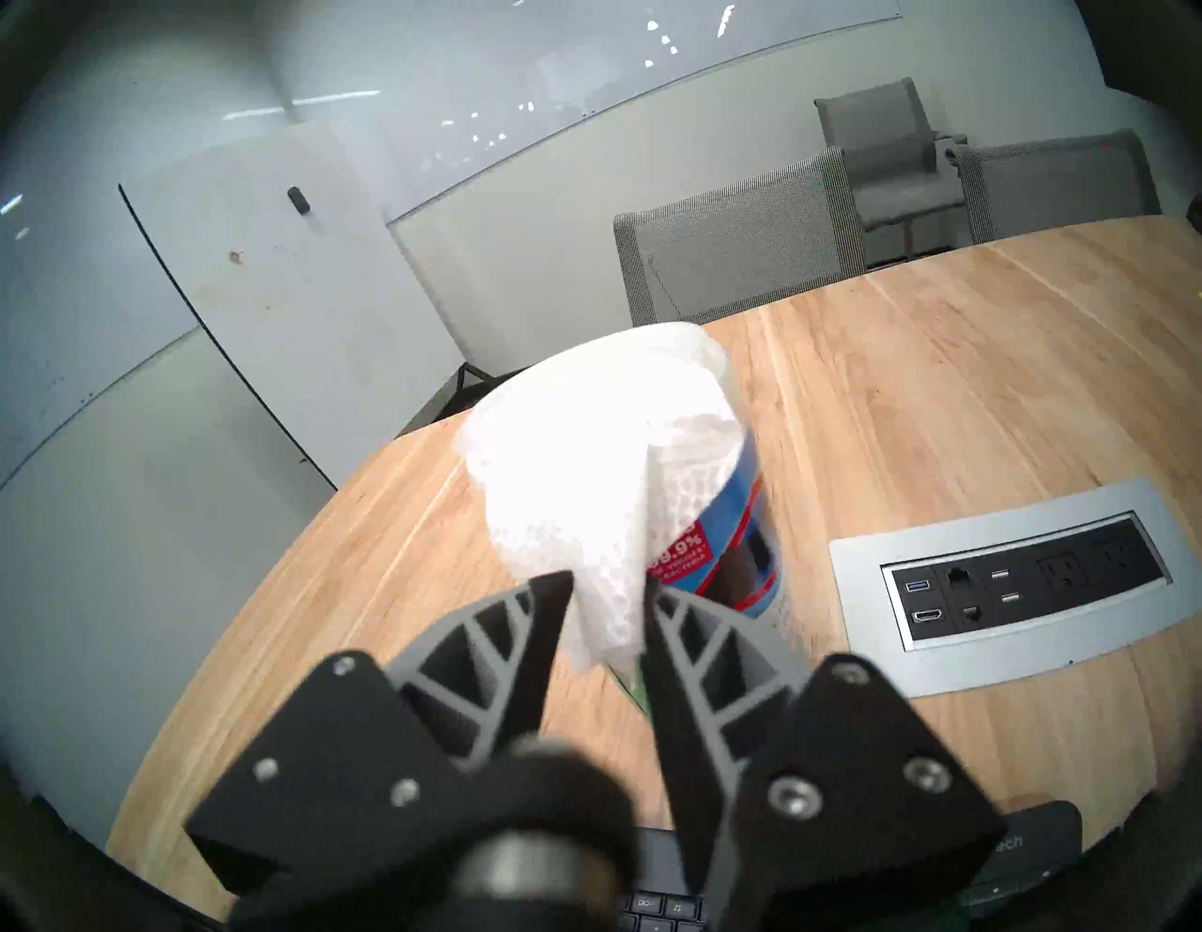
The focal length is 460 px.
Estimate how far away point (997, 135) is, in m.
1.59
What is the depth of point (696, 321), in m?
0.92
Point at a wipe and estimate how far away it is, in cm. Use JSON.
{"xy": [603, 448], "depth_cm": 12.7}
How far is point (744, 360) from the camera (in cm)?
58.4
